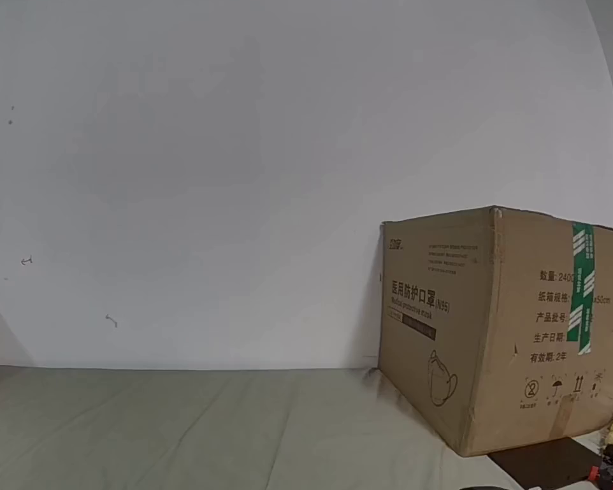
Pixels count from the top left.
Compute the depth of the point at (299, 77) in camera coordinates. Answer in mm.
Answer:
approx. 1182mm
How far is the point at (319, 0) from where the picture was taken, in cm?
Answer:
approx. 119.6cm
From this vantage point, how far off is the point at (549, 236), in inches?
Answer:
approx. 25.1in
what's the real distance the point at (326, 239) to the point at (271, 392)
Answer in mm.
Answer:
approx. 519mm
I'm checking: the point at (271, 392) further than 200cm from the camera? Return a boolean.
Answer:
false
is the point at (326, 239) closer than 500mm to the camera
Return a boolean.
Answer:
false
